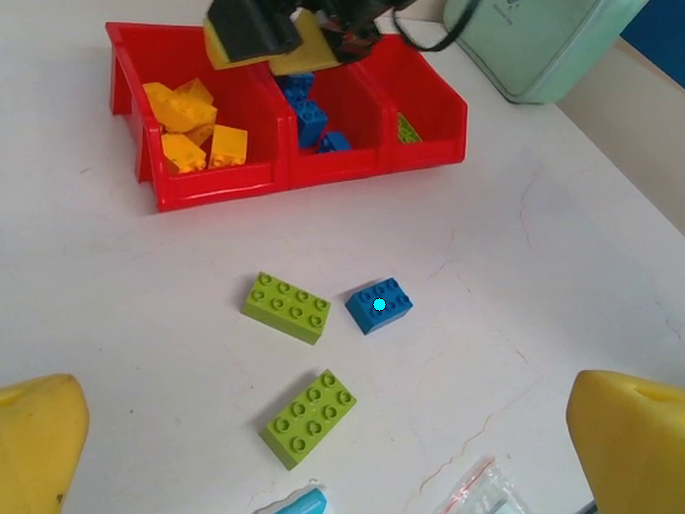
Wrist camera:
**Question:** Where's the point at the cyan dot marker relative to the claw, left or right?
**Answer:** Right.

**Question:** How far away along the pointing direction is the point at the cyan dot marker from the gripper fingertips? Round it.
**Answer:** About 10 inches.

